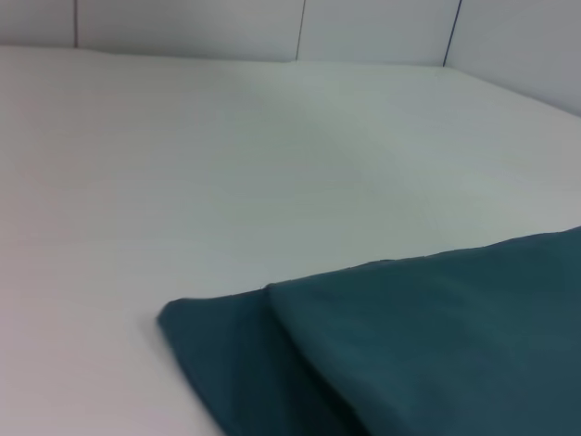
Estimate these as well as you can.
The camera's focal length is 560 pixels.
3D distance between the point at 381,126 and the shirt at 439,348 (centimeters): 48.9
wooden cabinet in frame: N
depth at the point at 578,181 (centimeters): 70.2
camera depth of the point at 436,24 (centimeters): 122.9
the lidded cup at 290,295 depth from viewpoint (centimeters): not in this picture
